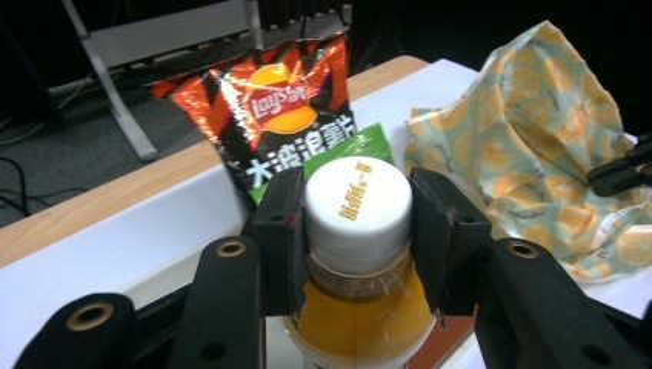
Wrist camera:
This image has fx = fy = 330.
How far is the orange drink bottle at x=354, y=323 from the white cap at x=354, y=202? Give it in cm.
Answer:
3.8 cm
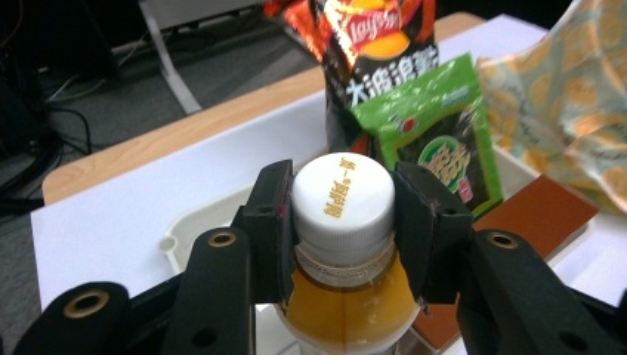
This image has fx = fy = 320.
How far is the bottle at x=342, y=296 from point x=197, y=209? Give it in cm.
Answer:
21.4 cm
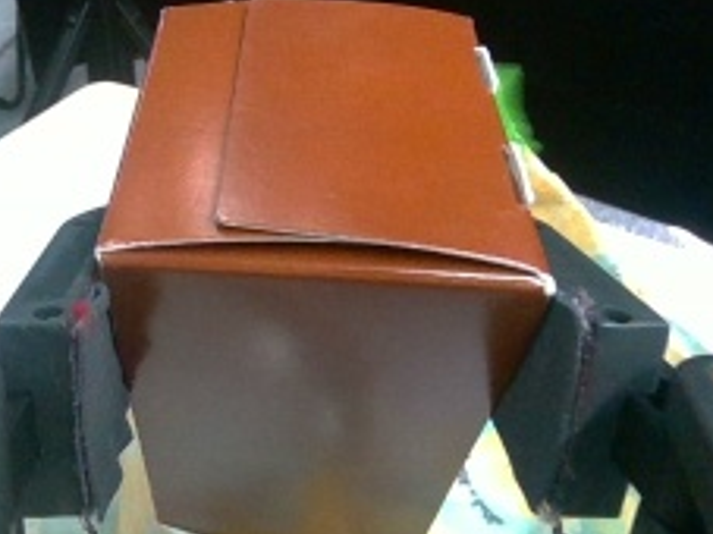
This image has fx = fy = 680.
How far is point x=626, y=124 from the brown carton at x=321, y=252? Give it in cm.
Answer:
119.0 cm
